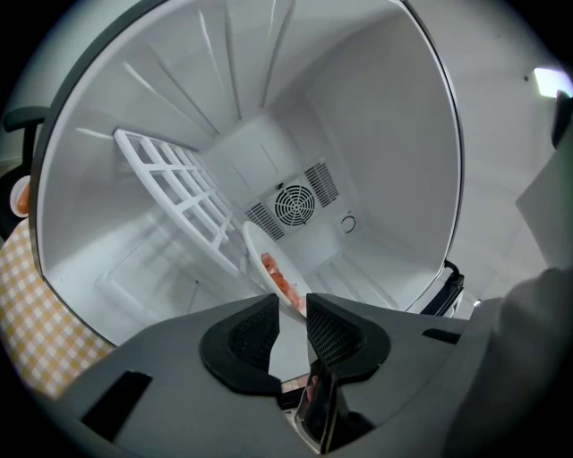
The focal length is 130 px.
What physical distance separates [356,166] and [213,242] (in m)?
0.259

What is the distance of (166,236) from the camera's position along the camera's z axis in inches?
8.23

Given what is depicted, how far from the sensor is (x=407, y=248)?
0.213m

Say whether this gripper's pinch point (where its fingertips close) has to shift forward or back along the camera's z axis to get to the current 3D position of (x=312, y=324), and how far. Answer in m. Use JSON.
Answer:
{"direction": "back", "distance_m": 0.019}

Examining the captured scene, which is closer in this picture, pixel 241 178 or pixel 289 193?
pixel 241 178

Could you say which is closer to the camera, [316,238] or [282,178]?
[282,178]

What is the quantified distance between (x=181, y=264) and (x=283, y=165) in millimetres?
270

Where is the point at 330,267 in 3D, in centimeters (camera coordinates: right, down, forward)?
(10.1, 9.6, 31.3)

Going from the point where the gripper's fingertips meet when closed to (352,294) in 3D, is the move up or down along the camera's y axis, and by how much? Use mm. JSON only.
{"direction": "down", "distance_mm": 77}

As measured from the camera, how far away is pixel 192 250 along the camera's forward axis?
0.238 meters

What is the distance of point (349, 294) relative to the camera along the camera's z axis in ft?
0.784

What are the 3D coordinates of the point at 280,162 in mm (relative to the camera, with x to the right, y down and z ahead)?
(-15, -117, 224)

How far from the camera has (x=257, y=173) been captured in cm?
22.0

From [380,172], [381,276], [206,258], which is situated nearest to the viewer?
[380,172]

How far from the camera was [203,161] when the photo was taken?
182mm

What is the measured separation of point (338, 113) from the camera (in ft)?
0.538

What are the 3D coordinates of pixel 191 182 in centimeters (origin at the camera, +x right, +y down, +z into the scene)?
(-9.1, -4.2, 10.6)

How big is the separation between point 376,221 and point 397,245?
2.75 inches

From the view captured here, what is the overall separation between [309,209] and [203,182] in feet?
0.636

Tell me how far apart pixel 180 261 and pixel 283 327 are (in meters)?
0.252

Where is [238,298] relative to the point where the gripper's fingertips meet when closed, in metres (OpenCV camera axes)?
(-0.136, 0.124, 0.199)

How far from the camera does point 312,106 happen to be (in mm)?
191

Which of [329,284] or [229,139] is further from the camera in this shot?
[329,284]

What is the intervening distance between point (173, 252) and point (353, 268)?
1.225 feet

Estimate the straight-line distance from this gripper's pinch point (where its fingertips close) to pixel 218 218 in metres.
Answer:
0.098

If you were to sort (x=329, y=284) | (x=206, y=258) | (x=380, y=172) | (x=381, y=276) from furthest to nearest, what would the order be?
(x=329, y=284) → (x=206, y=258) → (x=381, y=276) → (x=380, y=172)

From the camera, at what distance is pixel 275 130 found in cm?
19.9
